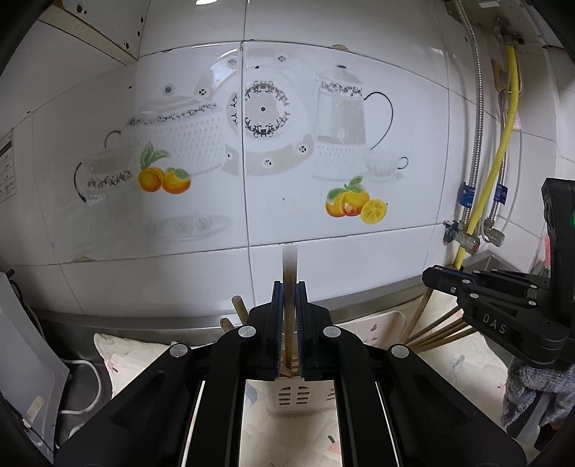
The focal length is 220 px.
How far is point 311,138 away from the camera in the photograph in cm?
24.0

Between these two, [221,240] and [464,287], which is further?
[221,240]

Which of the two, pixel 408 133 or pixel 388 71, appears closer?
pixel 388 71

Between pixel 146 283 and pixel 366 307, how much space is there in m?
0.345

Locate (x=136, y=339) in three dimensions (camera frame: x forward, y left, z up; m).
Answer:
(0.250, 0.236, -0.165)

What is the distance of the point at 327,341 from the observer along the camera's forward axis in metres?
0.073

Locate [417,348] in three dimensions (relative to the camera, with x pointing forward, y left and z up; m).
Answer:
(0.214, -0.159, -0.144)

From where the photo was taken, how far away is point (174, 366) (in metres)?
0.053

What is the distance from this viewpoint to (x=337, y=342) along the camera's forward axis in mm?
71

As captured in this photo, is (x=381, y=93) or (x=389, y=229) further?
(x=389, y=229)

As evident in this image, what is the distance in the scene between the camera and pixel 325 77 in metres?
0.211

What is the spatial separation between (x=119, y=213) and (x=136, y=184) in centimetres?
4.7

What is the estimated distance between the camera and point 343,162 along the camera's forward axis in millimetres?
260

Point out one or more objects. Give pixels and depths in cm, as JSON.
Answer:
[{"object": "tiled wall", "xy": [288, 180], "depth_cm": 25.4}, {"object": "white slotted utensil holder", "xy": [298, 396], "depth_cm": 21.4}]

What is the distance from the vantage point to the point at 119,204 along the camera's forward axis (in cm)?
21.0

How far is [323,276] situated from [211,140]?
0.241 meters

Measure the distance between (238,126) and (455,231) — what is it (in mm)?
422

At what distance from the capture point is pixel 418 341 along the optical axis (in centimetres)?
22.0
